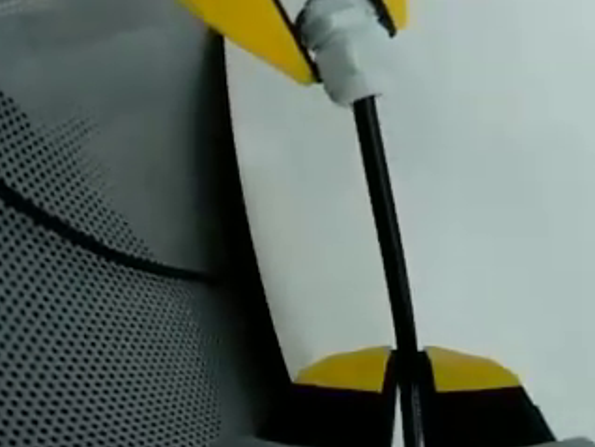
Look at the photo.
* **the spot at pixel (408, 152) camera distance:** 9.3 inches
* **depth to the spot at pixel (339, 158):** 9.3 inches
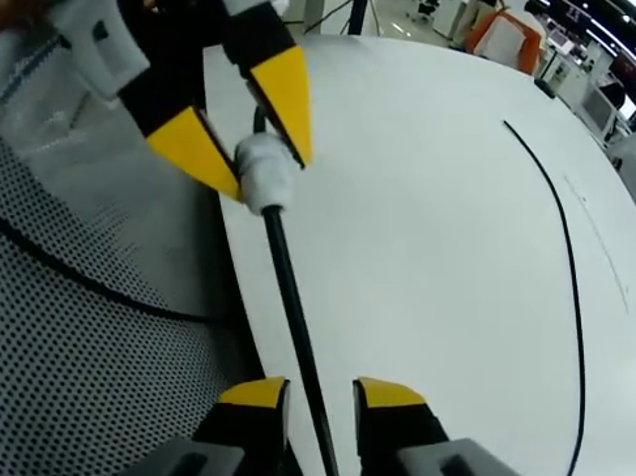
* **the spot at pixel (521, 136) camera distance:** 15.1 inches
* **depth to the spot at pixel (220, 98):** 12.6 inches
